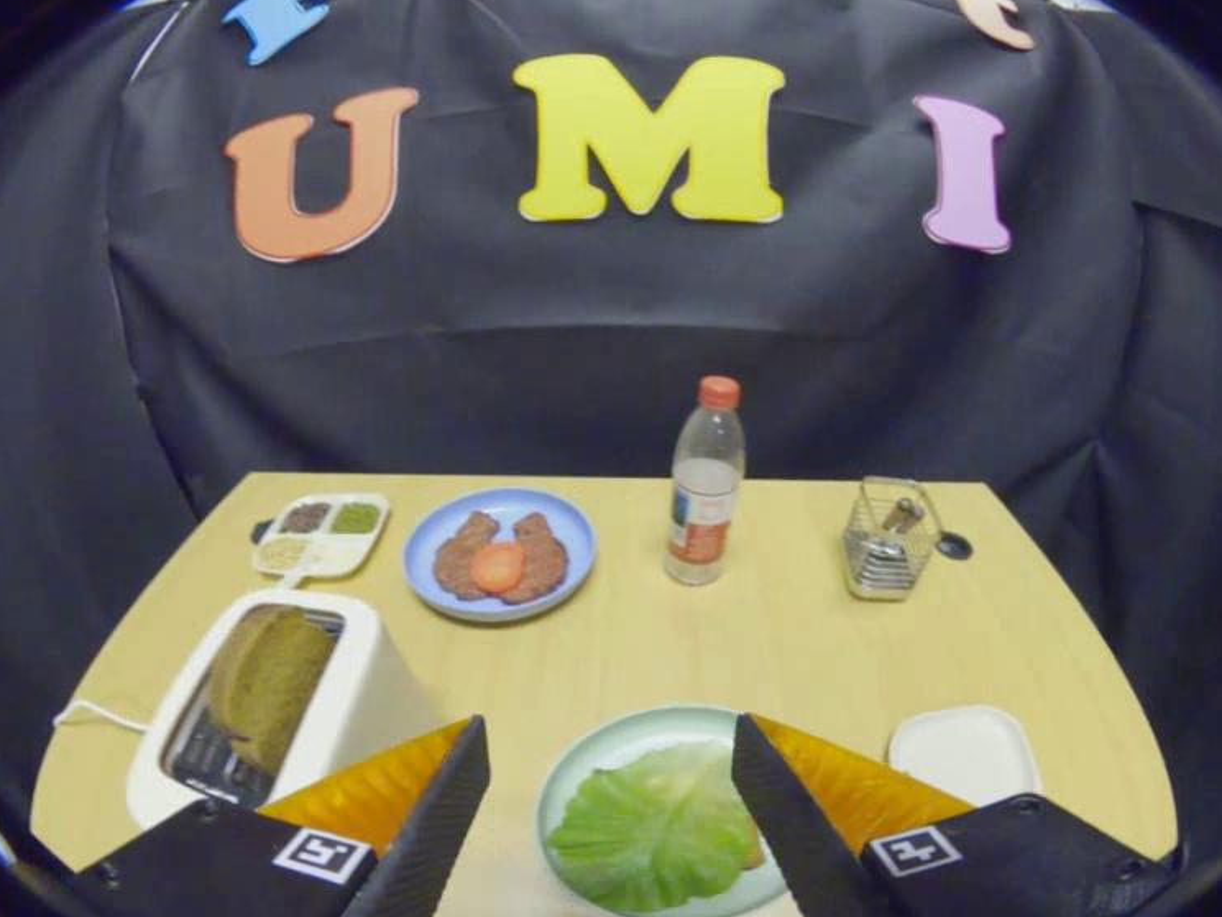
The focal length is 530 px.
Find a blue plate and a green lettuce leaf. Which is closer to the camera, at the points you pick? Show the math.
Blue plate: pixel (508, 505), depth ≈ 62.7 cm
Green lettuce leaf: pixel (654, 842), depth ≈ 27.0 cm
Depths: 27.0 < 62.7
Closer: green lettuce leaf
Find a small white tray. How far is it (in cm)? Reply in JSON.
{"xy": [332, 549], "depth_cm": 54.0}
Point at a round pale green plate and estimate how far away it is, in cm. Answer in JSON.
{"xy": [646, 730], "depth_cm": 36.7}
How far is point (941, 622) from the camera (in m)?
0.470
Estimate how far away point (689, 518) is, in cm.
49.1
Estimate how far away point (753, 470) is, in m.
0.848
